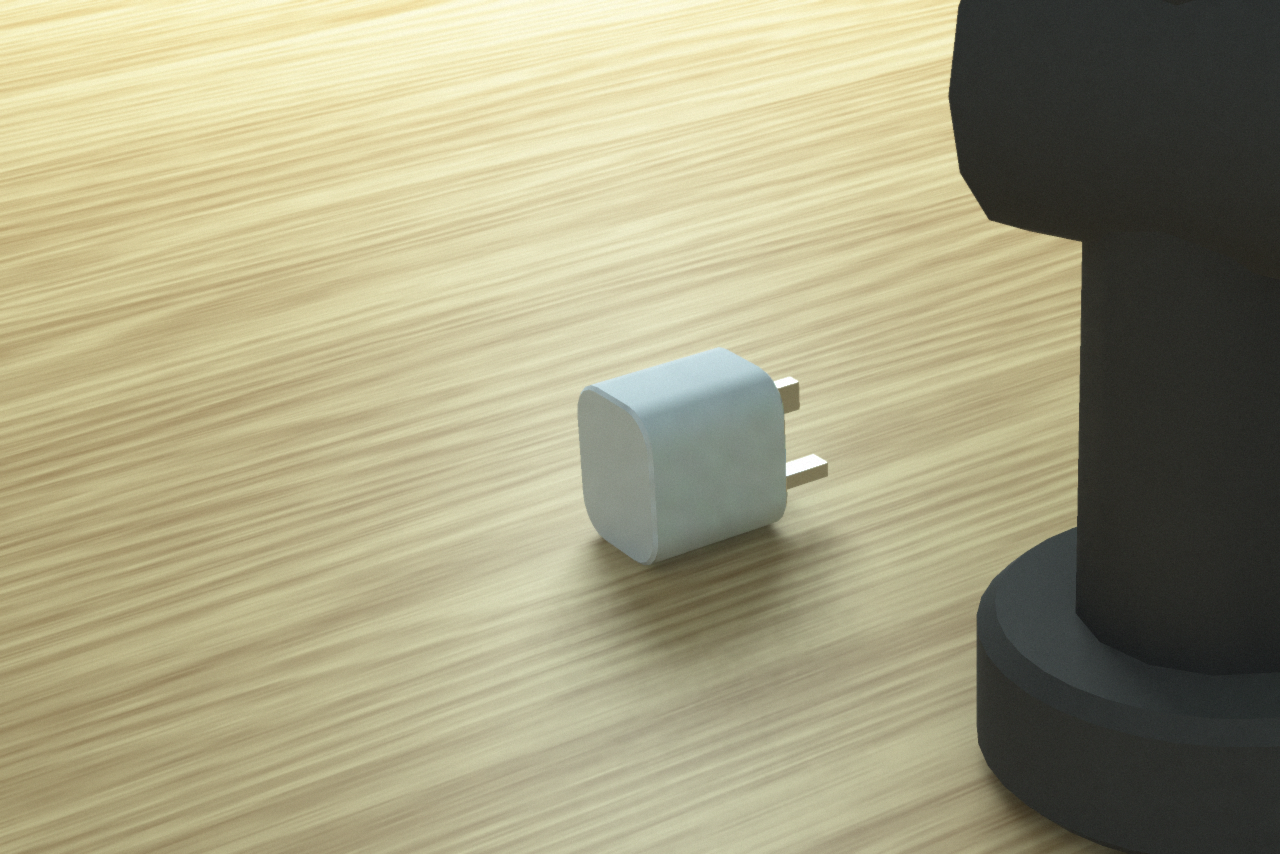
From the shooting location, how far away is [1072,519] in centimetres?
65.9

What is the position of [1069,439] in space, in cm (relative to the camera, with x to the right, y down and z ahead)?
(11.9, 0.3, 70.4)

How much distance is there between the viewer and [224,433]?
740 millimetres

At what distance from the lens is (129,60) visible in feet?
3.650

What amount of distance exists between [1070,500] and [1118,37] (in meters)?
0.224

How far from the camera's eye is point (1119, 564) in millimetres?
519

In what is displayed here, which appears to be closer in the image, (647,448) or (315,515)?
(647,448)

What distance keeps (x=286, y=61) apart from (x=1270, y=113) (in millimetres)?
706

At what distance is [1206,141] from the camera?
45.9 cm

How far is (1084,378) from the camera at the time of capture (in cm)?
51.7

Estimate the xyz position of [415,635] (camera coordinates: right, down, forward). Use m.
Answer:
(-0.055, 0.051, 0.622)

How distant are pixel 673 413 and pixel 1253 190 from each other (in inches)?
8.10

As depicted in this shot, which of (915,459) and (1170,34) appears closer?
(1170,34)

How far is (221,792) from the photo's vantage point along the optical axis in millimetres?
561

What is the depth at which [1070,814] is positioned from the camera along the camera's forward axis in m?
0.522

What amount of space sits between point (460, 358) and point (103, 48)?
423 mm
